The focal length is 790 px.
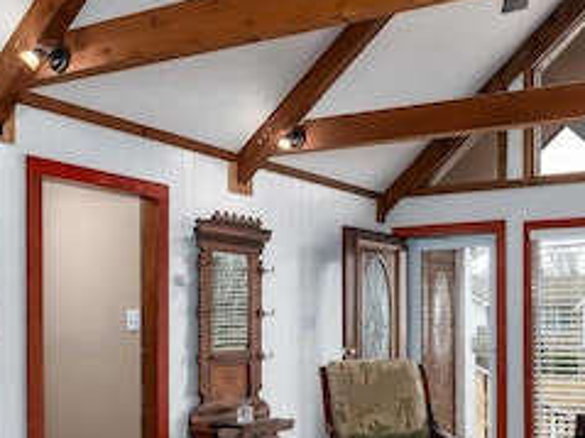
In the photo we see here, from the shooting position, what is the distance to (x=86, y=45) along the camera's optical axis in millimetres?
4295

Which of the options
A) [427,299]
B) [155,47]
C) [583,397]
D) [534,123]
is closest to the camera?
[155,47]

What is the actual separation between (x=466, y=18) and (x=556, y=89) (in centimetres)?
122

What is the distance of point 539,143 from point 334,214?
1.83 m

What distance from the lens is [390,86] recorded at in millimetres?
6178

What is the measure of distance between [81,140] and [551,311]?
3.74 m

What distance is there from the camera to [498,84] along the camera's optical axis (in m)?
6.67

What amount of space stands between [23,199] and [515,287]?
377cm

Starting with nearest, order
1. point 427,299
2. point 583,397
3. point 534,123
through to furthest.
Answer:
point 534,123, point 583,397, point 427,299

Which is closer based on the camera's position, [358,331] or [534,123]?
[534,123]

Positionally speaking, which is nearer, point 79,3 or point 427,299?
point 79,3

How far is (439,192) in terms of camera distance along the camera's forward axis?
7.01 metres

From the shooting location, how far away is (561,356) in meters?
6.18

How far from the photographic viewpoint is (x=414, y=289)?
7.16 m

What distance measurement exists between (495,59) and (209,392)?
3.50 m

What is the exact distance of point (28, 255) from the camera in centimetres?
464

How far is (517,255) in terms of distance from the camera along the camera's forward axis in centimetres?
647

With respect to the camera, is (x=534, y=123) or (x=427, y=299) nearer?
(x=534, y=123)

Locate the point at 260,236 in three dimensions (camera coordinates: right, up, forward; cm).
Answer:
(-20, -14, 594)

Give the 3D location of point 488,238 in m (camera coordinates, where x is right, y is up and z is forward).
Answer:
(1.72, -0.16, 6.77)

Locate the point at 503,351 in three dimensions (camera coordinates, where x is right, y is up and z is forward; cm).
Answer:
(178, -111, 643)

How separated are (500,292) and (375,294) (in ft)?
3.51

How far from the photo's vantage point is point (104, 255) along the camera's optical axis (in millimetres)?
5976
